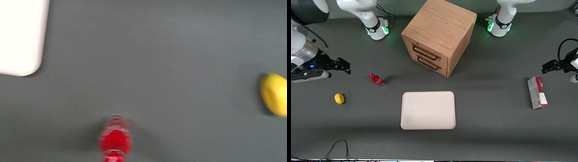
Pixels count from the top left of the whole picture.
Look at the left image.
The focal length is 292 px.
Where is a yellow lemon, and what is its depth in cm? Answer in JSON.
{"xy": [279, 95], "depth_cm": 54.9}
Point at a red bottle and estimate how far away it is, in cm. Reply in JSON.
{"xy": [116, 143], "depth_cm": 46.4}
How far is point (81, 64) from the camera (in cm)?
59.7
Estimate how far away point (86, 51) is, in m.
0.594
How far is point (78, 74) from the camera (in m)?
0.599
